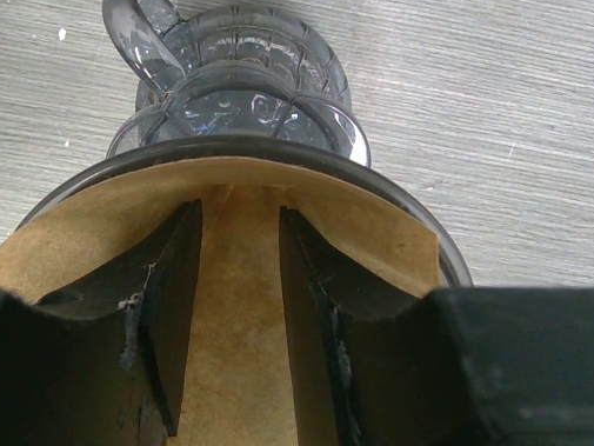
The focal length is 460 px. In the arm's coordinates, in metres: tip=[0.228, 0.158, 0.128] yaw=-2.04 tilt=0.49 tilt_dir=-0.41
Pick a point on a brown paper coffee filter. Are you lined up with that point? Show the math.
Brown paper coffee filter: at (238, 381)
Going straight down, the gripper lands at: (237, 218)
Offset right in the image ≈ 0.002 m
Offset up in the image ≈ -0.038 m
Image right, in the arm's axes = (cos(yaw), sin(yaw)) = (cos(-2.04), sin(-2.04)) = (-0.452, -0.892)
Image up, in the arm's axes = (-sin(yaw), cos(yaw)) = (0.892, -0.452)
Move = offset right * image right + offset up * image up = 0.002 * (-0.452, -0.892) + (-0.038) * (0.892, -0.452) = (-0.035, 0.015) m
Goal = tip + move = (0.228, 0.158) + (-0.035, 0.015) = (0.193, 0.173) m
Distance to move = sqrt((-0.035)^2 + 0.015^2) = 0.038 m
Lined up (within 0.02 m)? 0.038 >= 0.02, so no
